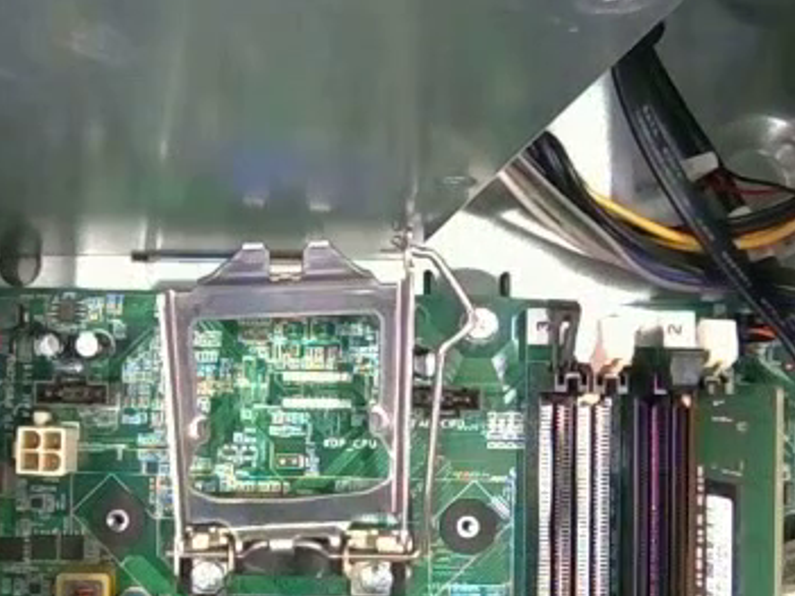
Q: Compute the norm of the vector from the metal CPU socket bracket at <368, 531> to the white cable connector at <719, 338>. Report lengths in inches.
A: roughly 3.1 inches
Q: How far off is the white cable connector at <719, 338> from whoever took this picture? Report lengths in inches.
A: roughly 6.9 inches
